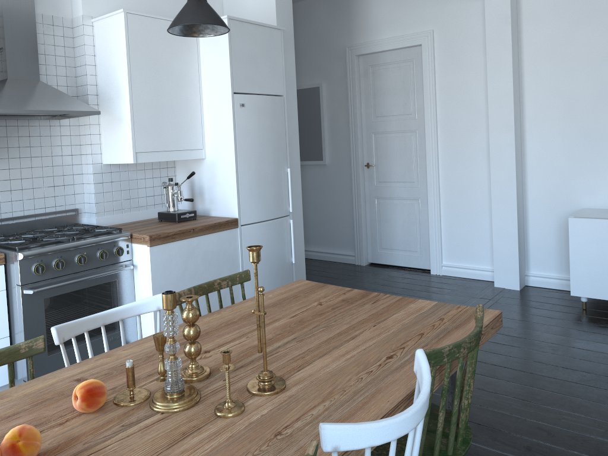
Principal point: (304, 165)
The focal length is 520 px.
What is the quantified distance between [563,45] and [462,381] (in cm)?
367

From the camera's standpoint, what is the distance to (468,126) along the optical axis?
5069mm

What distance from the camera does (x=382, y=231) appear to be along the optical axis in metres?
5.80

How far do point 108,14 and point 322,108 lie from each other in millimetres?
2968

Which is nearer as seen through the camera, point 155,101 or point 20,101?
point 20,101

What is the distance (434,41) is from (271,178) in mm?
2327

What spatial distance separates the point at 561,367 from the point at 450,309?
152 centimetres

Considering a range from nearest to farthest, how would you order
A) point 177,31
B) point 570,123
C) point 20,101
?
1. point 20,101
2. point 177,31
3. point 570,123

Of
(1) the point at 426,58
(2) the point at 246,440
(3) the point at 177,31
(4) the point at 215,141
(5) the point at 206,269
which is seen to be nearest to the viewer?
(2) the point at 246,440

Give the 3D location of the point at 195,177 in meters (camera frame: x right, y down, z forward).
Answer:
(-0.87, 0.09, 4.17)

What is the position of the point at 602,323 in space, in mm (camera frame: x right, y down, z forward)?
(2163, 1143, 3791)

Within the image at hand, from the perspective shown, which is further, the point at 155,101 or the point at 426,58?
the point at 426,58

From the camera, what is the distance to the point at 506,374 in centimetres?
306

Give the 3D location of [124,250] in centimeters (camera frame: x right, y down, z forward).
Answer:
(-115, 55, 336)

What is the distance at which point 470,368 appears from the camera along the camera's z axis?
1591 mm

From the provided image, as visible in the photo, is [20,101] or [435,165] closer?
[20,101]

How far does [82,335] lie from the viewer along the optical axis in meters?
3.13

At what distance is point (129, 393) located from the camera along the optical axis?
1.48m

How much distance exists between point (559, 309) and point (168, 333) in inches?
145

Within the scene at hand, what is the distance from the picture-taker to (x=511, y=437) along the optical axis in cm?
243

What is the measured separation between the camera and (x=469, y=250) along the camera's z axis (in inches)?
202

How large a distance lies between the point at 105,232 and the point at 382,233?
10.8 ft

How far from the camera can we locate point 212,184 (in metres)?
4.05
